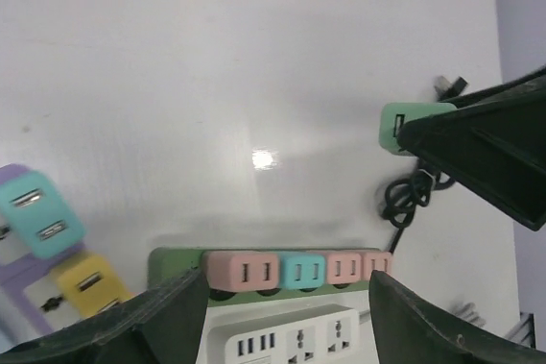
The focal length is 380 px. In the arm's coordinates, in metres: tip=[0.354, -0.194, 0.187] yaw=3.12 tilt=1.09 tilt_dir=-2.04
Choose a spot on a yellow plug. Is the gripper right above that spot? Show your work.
Yellow plug: pixel (86, 279)
Going straight down, the gripper lands at: (152, 260)
Offset right in the image ≈ -0.053 m
Offset up in the image ≈ -0.007 m
Image right, in the arm's axes = (cos(yaw), sin(yaw)) = (cos(3.12), sin(3.12)) = (-1.000, 0.022)
Image up, in the arm's axes = (-sin(yaw), cos(yaw)) = (-0.022, -1.000)
Move = offset right × image right + offset up × image up = -0.053 × (-1.000, 0.022) + (-0.007) × (-0.022, -1.000) = (0.053, 0.006) m
Goal = tip + move = (0.354, -0.194) + (0.053, 0.006) = (0.407, -0.188) m
Distance to move = √(0.053² + 0.006²) = 0.053 m
Lined up (within 0.02 m)? 0.053 ≥ 0.02, so no
